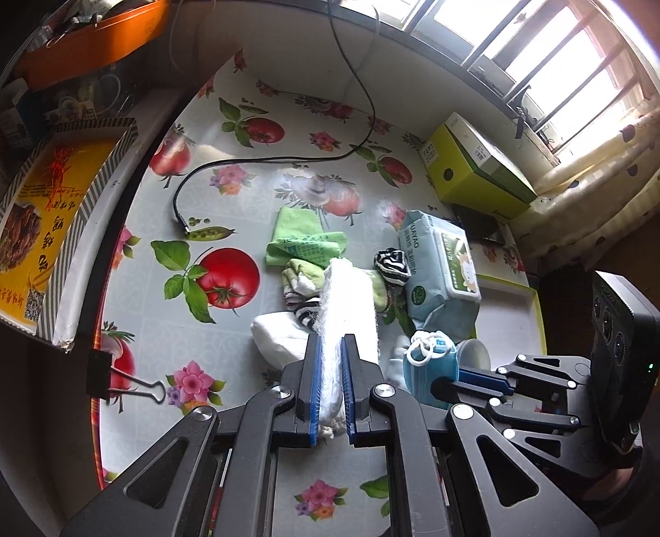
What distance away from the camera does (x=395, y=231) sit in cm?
36.3

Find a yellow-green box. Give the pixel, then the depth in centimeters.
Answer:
(474, 165), 36.2 centimeters

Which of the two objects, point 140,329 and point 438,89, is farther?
point 438,89

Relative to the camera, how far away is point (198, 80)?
331 mm

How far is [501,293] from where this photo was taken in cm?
41.5

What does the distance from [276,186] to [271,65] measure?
0.926ft

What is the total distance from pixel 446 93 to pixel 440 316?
45.3 centimetres

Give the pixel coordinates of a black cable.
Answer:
[289,159]

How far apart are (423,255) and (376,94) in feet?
1.185

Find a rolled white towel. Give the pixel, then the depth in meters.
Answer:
(351, 306), 0.143 meters

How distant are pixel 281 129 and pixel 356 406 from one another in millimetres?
418

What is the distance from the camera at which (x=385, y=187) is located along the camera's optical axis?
0.397m

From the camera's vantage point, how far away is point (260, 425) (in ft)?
0.206

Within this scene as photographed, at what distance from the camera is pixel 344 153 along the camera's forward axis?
1.295ft

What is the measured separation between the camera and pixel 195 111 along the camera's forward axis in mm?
263

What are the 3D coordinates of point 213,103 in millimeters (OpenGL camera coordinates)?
(-175, 264, -291)

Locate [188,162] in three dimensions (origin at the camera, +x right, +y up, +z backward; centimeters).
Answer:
(-18.3, 14.9, -27.1)

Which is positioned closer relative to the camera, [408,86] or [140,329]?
[140,329]

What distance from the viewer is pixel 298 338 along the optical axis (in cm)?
21.0

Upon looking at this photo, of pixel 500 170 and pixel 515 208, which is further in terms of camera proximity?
pixel 515 208
